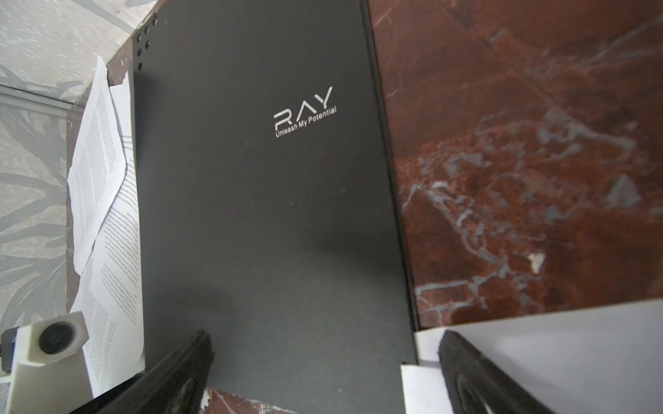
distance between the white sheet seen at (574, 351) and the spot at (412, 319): 0.050m
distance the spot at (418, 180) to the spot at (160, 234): 0.247m
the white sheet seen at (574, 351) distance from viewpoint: 0.076m
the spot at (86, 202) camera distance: 0.415m
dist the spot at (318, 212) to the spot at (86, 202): 0.507m
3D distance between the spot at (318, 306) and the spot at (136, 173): 0.277m
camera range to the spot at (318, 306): 0.128m
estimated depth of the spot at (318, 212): 0.130m
